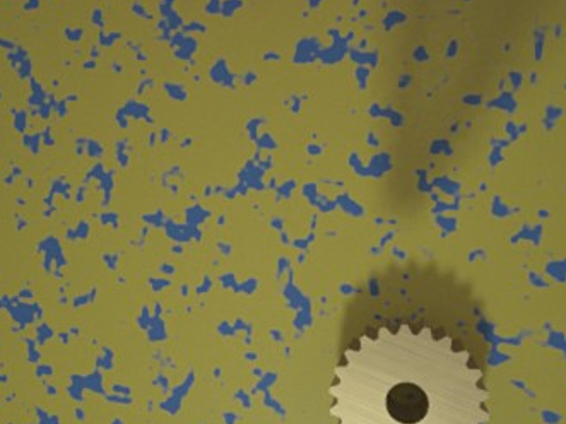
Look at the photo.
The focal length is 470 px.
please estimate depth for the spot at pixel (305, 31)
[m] 0.160 m
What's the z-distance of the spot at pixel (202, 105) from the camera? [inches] 6.6 in
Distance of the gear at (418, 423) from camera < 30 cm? yep
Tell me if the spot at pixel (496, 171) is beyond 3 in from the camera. yep
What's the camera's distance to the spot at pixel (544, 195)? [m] 0.139 m
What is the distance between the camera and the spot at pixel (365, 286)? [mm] 152 mm
